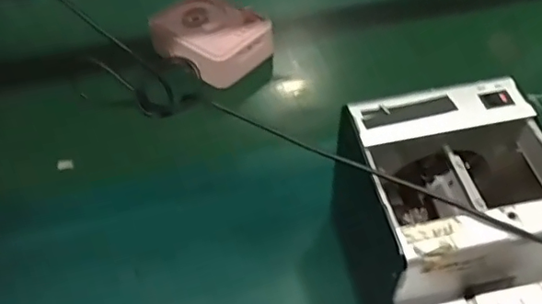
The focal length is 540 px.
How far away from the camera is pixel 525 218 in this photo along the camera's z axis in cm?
31.2

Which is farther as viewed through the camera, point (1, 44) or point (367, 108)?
point (1, 44)

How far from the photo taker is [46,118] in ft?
1.97

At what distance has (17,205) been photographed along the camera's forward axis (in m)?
0.52

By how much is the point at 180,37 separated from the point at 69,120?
0.15 m

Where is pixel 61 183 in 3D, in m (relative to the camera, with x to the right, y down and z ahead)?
(-0.206, 0.031, 0.538)

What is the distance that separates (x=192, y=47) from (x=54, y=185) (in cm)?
20.6

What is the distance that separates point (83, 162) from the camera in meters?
0.55

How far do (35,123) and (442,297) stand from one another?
18.03 inches

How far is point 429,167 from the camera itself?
40.3cm

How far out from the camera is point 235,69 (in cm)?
60.5

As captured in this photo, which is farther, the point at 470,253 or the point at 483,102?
the point at 483,102

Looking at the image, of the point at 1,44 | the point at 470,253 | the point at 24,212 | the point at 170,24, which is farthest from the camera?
the point at 1,44

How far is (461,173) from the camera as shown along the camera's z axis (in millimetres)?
350

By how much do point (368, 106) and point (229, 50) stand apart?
276 millimetres

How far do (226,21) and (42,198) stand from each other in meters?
0.28

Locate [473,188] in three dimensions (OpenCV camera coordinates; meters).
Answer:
(0.128, 0.023, 0.342)

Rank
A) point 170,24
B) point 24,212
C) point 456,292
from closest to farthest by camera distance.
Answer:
point 456,292, point 24,212, point 170,24

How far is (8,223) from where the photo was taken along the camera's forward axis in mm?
501

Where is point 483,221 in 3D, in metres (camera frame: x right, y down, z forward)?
(0.122, 0.040, 0.311)

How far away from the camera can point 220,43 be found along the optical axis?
1.996ft

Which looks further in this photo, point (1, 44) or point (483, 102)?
point (1, 44)

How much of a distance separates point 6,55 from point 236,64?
0.35 m
